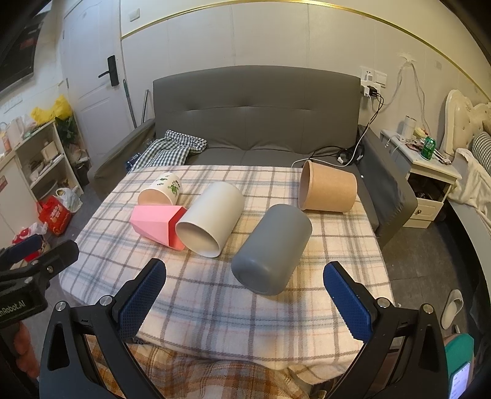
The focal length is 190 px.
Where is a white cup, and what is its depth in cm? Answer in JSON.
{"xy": [210, 219], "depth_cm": 23.2}
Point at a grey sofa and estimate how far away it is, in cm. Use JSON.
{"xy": [255, 123], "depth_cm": 88.8}
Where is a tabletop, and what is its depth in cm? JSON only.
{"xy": [215, 295], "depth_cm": 22.0}
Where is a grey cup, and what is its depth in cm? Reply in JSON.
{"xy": [272, 249], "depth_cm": 19.6}
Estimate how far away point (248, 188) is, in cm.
38.3
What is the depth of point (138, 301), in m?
0.07
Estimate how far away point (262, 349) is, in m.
0.16
